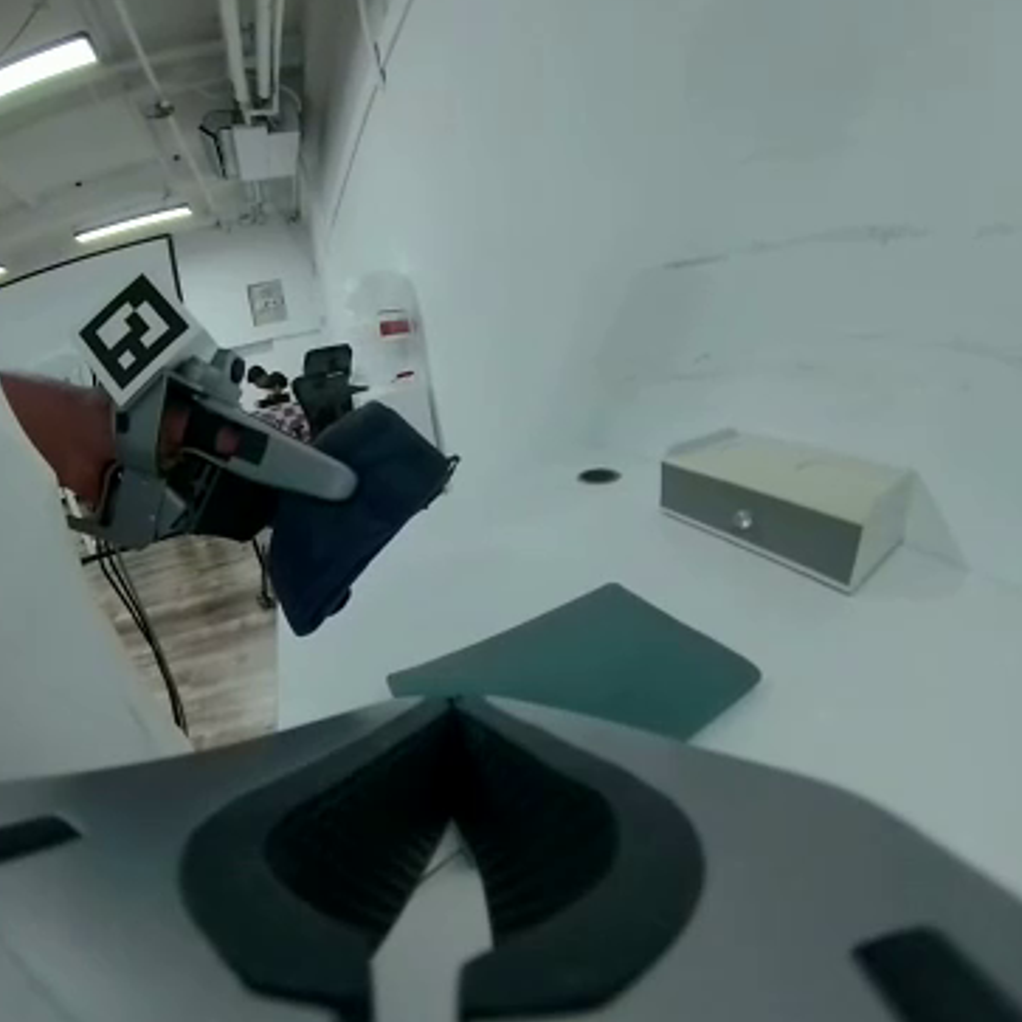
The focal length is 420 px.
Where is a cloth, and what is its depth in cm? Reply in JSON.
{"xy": [347, 511], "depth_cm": 25.1}
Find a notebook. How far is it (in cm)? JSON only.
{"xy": [592, 654], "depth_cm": 28.4}
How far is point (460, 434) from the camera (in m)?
1.46
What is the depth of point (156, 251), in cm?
136.0
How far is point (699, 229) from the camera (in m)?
0.45
